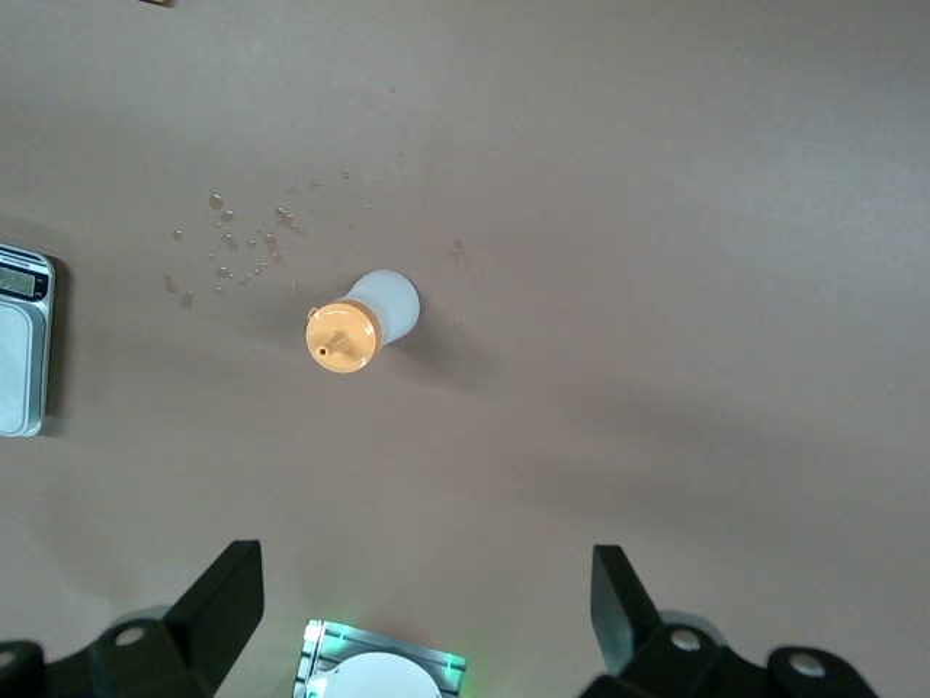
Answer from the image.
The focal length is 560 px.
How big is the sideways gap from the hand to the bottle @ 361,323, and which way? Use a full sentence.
Measured sideways from the fingers, the position of the bottle @ 361,323 is 65 mm left.

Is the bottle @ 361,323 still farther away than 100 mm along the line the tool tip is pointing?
yes

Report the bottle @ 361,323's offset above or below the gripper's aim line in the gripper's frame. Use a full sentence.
In tool coordinates, the vertical delta from the gripper's pointing axis to the bottle @ 361,323 is 51 mm up.

